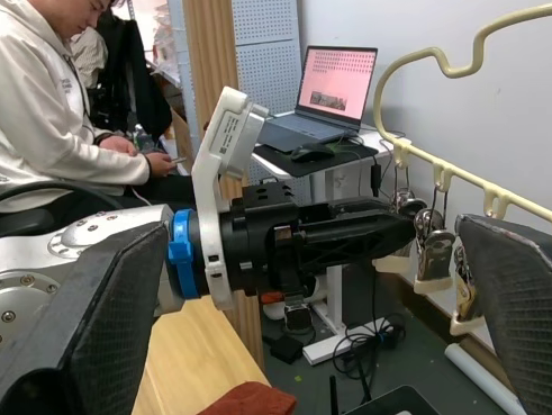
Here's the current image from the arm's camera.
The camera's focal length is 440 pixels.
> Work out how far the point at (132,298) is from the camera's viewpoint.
Looks like 8.3 cm.
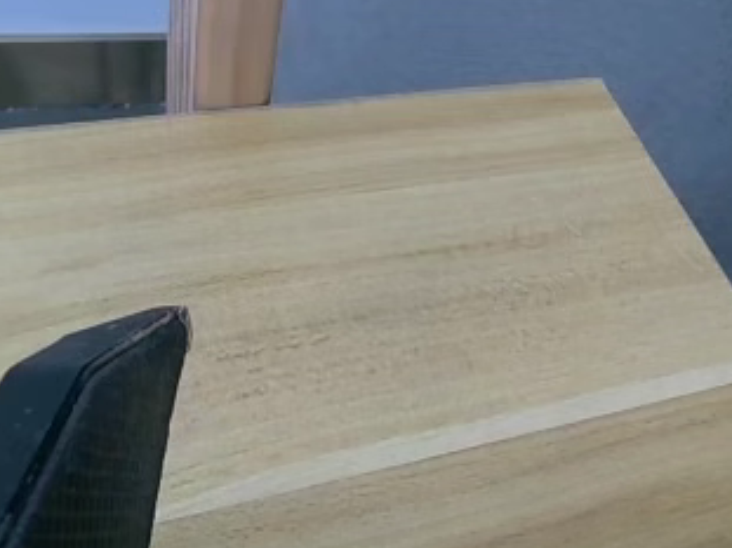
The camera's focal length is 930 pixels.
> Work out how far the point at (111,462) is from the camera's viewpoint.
Looks like 8.1 cm.
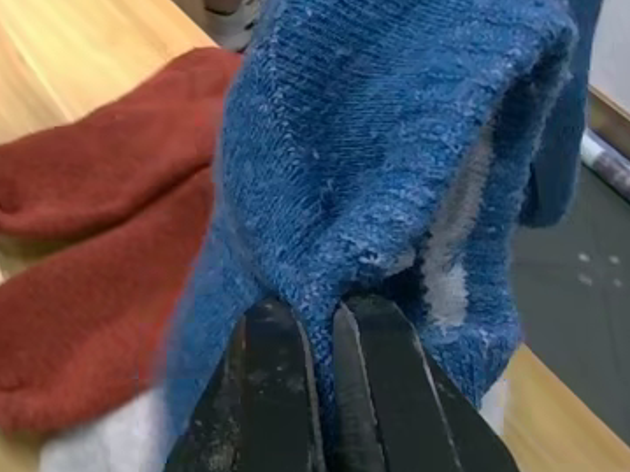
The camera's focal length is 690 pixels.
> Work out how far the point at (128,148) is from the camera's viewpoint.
Looks like 35.9 cm.
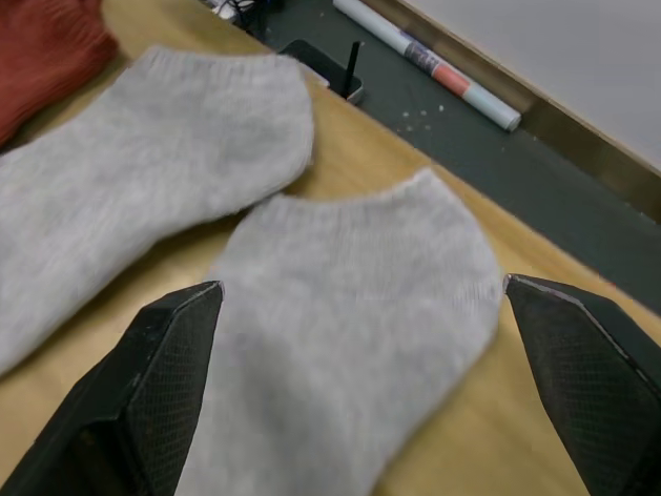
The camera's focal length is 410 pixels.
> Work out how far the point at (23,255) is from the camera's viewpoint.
Looks like 14.6 cm.
